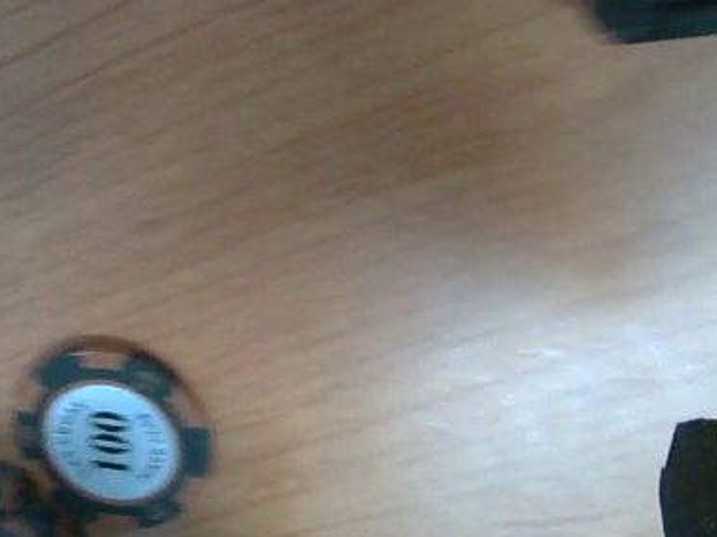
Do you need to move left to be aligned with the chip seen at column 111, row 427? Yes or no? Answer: Yes.
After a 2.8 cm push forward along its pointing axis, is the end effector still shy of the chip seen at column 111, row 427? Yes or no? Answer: Yes.
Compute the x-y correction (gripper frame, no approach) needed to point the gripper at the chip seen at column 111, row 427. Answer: 4.2 cm to the left, 2.9 cm down.
